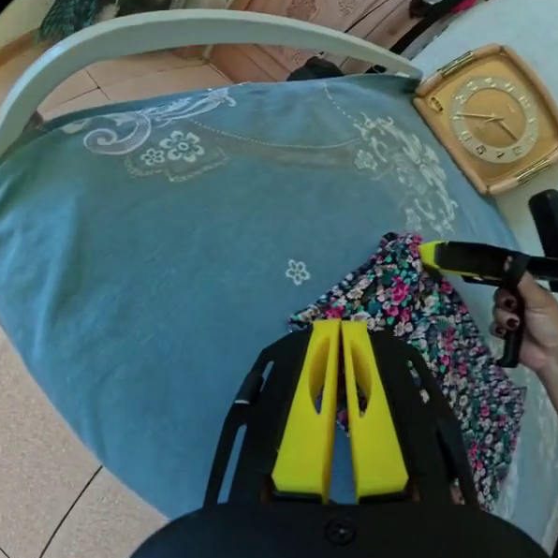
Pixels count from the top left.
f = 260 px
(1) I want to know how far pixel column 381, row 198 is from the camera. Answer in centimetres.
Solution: 44.9cm
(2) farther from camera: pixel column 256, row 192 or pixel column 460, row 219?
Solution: Pixel column 460, row 219
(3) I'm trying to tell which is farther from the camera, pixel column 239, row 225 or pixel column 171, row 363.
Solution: Pixel column 239, row 225
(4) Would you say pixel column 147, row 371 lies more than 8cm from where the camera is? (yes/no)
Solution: Yes
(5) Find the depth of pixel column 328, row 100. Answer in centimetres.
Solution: 50.8cm
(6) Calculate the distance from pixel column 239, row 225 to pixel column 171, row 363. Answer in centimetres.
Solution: 15.9cm
